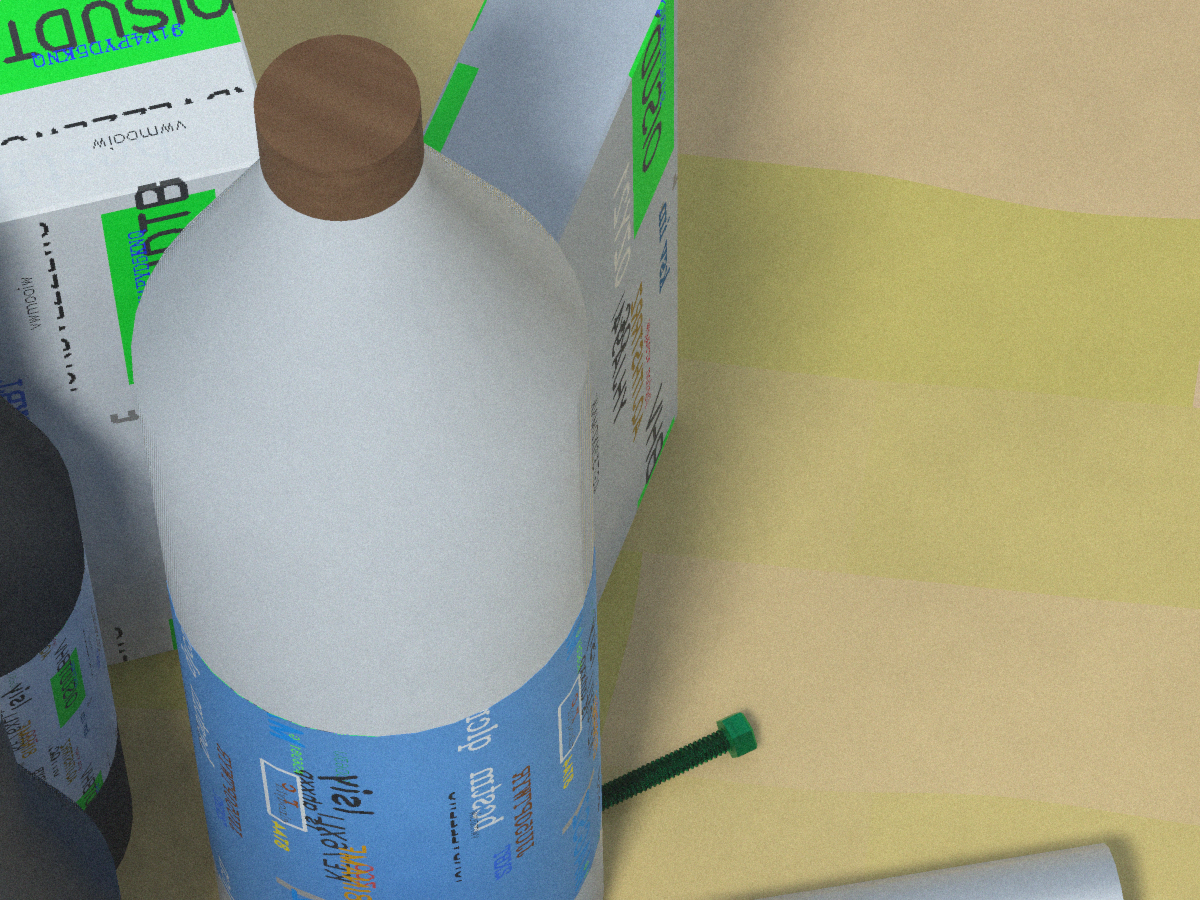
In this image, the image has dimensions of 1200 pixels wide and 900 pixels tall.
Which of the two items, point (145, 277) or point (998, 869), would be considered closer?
point (145, 277)

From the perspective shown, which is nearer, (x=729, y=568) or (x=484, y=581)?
(x=484, y=581)

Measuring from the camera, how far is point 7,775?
98.3 centimetres

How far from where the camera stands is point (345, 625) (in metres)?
0.998

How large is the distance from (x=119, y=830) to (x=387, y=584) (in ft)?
0.726

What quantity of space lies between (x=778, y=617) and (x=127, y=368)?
190 millimetres

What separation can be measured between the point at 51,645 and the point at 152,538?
8.9 centimetres

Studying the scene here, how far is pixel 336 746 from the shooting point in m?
1.040

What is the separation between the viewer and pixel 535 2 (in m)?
1.102

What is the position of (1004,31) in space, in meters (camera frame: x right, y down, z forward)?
(0.103, -0.107, 1.317)

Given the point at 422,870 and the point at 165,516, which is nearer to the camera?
the point at 165,516

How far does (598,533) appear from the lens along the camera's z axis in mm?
1204

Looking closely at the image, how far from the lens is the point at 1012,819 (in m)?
1.198

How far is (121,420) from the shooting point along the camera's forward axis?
44.70 inches

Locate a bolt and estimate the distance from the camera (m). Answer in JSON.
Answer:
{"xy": [683, 759], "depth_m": 1.199}

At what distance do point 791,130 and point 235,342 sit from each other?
1.208ft

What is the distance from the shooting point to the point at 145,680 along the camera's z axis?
1.220m

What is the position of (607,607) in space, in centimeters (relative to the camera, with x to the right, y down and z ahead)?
(0.2, 3.7, 122.9)
